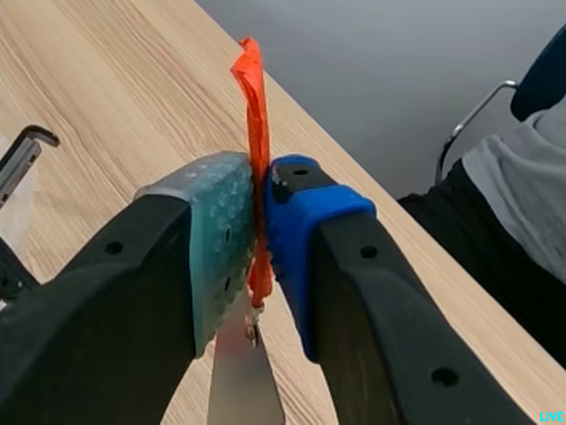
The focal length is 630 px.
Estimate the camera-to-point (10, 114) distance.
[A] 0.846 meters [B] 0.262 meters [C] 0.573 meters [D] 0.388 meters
C
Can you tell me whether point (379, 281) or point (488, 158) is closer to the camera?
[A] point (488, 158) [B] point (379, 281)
B
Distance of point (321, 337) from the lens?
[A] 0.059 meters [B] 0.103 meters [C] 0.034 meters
B
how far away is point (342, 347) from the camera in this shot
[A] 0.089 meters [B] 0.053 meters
A
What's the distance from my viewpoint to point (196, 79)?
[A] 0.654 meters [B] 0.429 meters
A
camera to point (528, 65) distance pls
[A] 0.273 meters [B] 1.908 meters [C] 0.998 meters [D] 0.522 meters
C
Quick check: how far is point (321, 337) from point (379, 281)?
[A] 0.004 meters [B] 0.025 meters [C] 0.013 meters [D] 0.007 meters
B
